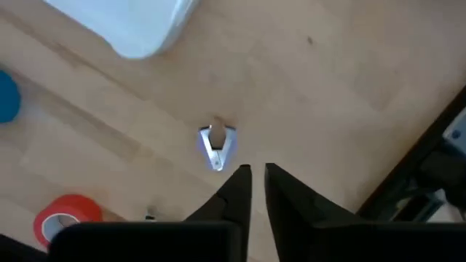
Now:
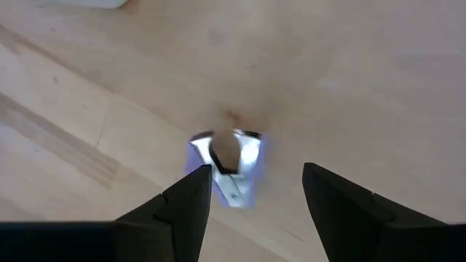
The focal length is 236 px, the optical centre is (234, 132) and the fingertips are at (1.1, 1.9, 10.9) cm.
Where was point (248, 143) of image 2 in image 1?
[228, 132]
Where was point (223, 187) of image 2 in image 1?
[211, 157]
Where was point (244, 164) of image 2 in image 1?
[225, 145]
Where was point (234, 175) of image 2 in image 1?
[219, 151]
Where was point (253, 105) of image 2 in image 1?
[230, 112]
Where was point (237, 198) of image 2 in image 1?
[218, 164]
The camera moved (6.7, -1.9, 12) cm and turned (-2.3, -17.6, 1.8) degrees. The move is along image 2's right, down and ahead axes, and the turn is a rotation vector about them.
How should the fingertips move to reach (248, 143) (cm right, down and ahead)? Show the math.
Match in image 1: (228, 132)
Lens distortion: small
Corrected for the turn = (228, 132) rotated by (2.3, 17.6, -1.8) degrees = (302, 121)
Shift in x = 302 - 248 = 54 px
Pixels from centre = 302 - 234 = 68 px
Depth = (focal length * move right - pixels from centre * move ahead) / shift = (236 * 6.7 - 68 * 12) / 54 = (1581.2 - 816) / 54 = 765.2 / 54 = 14.2 cm
Right of the camera = (x - centre x) * depth / focal length = (248 - 234) * 14.2 / 236 = 0.8 cm
Down from the camera = (y - centre y) * depth / focal length = (143 - 132) * 14.2 / 236 = 0.7 cm
From the fingertips = (right, down, depth) - fingertips = (0.8, 0.7, 14.2) - (1.1, 1.9, 10.9) = (-0.3, -1.2, 3.3) cm
Is that point where the fingertips would close? no
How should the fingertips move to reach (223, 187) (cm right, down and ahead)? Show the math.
Match in image 1: (211, 157)
Lens distortion: small
Corrected for the turn = (211, 157) rotated by (2.3, 17.6, -1.8) degrees = (285, 147)
Shift in x = 285 - 223 = 62 px
Pixels from centre = 285 - 234 = 51 px
Depth = (focal length * move right - pixels from centre * move ahead) / shift = (236 * 6.7 - 51 * 12) / 62 = (1581.2 - 612) / 62 = 969.2 / 62 = 15.6 cm
Right of the camera = (x - centre x) * depth / focal length = (223 - 234) * 15.6 / 236 = -0.7 cm
Down from the camera = (y - centre y) * depth / focal length = (187 - 132) * 15.6 / 236 = 3.6 cm
From the fingertips = (right, down, depth) - fingertips = (-0.7, 3.6, 15.6) - (1.1, 1.9, 10.9) = (-1.8, 1.7, 4.7) cm
Is that point where the fingertips would close? no
